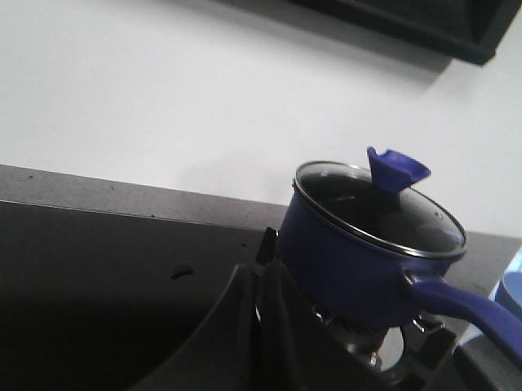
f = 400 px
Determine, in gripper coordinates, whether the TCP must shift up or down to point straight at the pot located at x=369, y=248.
Down
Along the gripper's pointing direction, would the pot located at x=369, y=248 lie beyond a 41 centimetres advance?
No
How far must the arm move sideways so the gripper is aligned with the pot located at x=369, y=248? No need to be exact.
3 inches right
